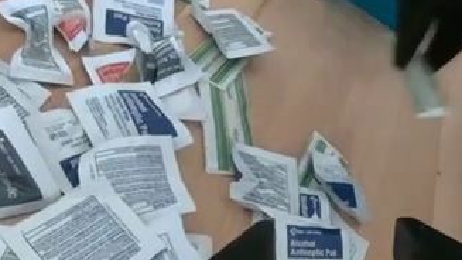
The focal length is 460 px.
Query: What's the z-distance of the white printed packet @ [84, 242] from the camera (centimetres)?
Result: 20.4
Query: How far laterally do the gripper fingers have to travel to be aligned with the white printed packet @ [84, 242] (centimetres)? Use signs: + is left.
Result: 10.3
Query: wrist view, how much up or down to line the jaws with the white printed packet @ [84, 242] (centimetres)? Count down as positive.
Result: 5.1
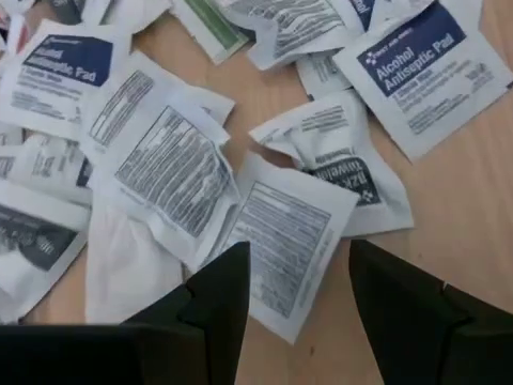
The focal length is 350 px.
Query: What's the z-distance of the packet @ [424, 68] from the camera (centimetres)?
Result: 13.1
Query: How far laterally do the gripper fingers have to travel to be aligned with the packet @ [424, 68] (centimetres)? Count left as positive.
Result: -5.0
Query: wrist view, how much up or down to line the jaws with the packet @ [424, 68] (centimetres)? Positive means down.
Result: -5.4
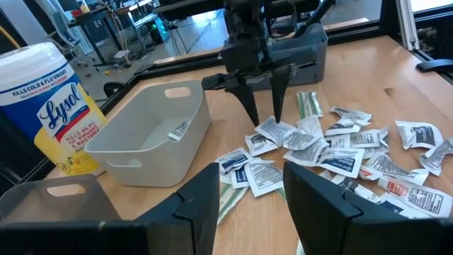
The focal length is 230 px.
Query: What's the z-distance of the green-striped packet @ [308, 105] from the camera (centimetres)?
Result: 40.6
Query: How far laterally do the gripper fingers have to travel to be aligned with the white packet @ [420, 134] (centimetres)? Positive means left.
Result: -23.1
